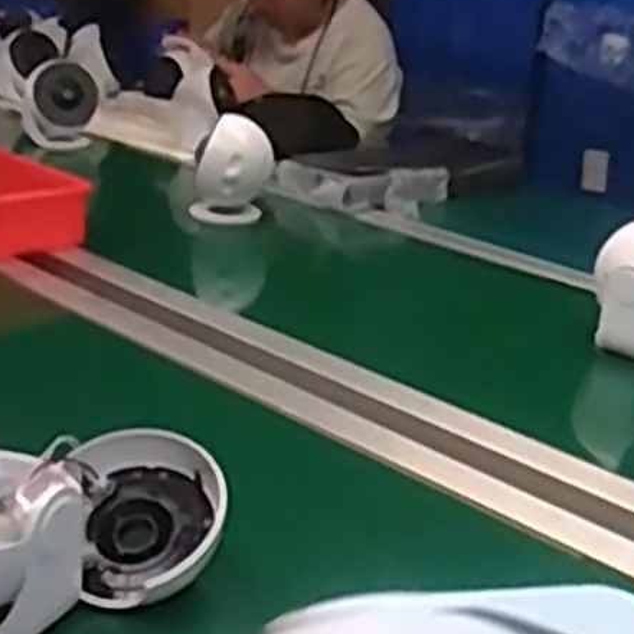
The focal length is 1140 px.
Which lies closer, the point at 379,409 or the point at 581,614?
the point at 581,614

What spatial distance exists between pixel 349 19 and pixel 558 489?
5.026ft

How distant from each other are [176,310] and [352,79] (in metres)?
1.148

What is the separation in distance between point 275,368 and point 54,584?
386 millimetres

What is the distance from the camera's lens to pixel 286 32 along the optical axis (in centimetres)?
217.0

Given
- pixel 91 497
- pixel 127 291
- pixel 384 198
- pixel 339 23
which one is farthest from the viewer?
pixel 339 23

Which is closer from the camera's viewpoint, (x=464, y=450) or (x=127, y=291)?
(x=464, y=450)

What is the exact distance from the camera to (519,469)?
2.786 ft

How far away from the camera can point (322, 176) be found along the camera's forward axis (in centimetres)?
159.0

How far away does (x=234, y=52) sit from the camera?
238.8cm

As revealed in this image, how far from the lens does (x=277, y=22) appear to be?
2.142 meters

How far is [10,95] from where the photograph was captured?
227.4cm

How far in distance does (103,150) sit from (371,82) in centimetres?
52.5

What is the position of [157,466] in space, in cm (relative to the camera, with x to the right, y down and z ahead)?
(-10.5, 9.8, 75.0)

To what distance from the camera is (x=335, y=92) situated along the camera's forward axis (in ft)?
7.168

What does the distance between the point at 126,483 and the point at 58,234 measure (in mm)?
687

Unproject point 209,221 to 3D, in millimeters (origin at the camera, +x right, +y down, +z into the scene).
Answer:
(-146, -130, 1541)

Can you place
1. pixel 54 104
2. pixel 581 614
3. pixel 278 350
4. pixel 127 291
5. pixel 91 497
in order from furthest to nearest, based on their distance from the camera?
pixel 54 104
pixel 127 291
pixel 278 350
pixel 91 497
pixel 581 614

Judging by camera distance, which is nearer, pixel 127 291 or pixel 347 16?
pixel 127 291

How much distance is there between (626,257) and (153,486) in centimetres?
57.7

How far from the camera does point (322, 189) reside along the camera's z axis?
1594 mm

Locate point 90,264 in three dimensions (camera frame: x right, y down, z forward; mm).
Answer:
(-252, -59, 1260)

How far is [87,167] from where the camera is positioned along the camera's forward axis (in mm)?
2038
